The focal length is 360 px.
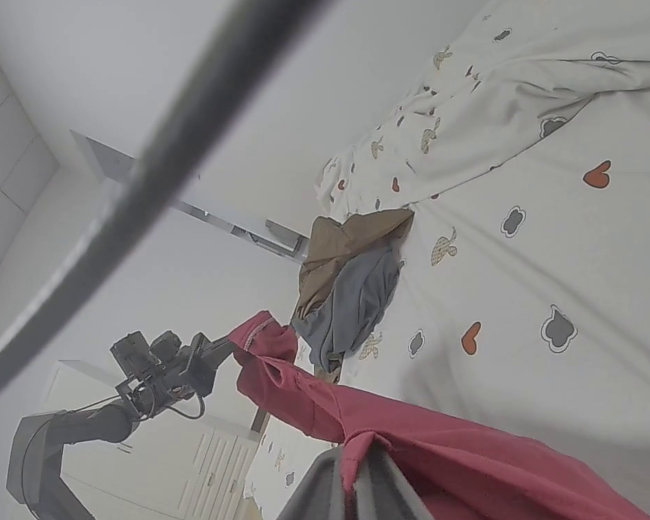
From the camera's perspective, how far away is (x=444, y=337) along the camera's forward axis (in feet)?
1.628

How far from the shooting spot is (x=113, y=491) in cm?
222.7

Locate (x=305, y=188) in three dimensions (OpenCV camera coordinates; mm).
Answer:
(-113, -399, 1997)

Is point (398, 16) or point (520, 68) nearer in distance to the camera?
point (520, 68)

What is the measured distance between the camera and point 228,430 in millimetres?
2765

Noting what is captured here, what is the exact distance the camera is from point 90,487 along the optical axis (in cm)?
218.2

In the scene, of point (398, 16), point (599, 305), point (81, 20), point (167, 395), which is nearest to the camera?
point (599, 305)

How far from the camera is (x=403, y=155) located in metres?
0.898

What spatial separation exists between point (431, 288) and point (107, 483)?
117.09 inches

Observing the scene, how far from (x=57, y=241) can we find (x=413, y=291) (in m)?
3.382

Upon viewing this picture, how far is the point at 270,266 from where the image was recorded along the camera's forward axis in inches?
151.89

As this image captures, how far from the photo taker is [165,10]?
116.3 centimetres

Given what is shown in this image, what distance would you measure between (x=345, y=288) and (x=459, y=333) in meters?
0.336

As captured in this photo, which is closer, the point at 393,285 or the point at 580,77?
the point at 580,77

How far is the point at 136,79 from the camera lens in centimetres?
159.7

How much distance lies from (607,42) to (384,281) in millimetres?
582

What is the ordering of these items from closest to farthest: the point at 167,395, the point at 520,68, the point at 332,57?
the point at 520,68
the point at 167,395
the point at 332,57

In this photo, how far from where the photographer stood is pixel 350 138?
4.847 ft

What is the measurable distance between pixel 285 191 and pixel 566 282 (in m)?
1.904

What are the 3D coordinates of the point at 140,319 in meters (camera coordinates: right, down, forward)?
(-1.736, 0.549, 3.156)

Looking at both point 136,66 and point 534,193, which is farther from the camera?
point 136,66

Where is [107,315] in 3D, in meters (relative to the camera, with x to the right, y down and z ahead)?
(-2.014, 0.501, 3.040)

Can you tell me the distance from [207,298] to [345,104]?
2.687 meters
